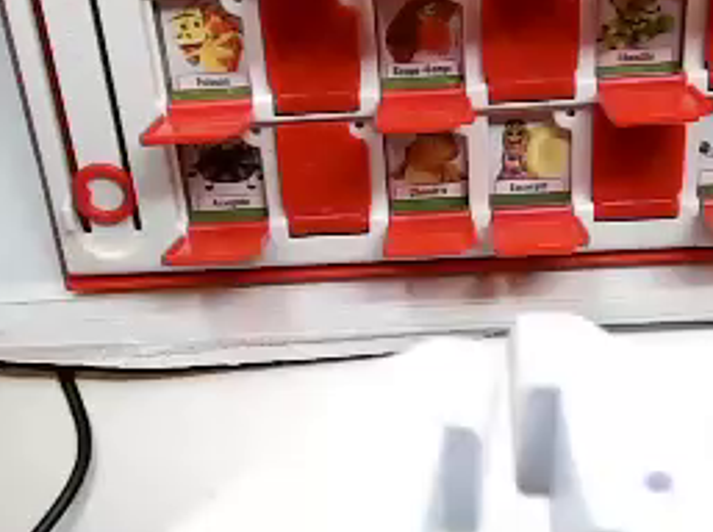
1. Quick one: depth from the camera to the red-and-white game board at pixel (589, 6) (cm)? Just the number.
27.0
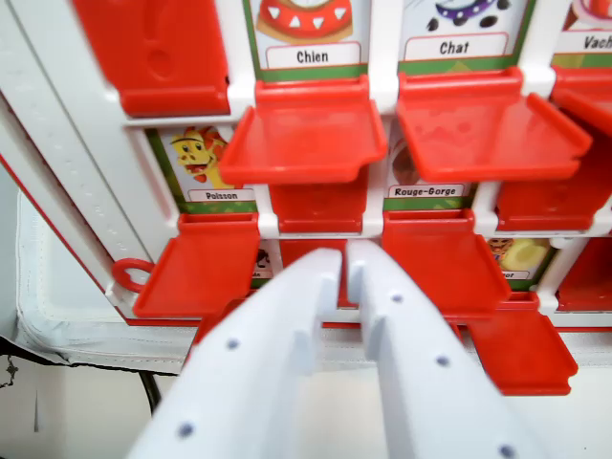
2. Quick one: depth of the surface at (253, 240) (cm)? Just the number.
9.9
